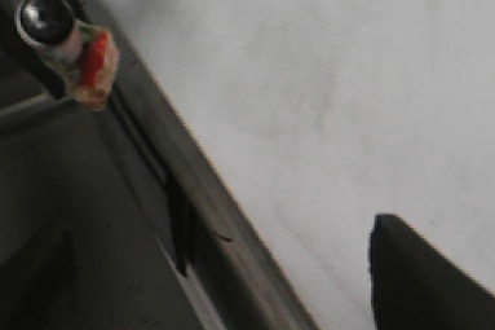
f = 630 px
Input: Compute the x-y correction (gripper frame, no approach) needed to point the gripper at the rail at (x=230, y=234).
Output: 5 mm to the right, 95 mm down.
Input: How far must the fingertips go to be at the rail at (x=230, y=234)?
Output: Roughly 180 mm.
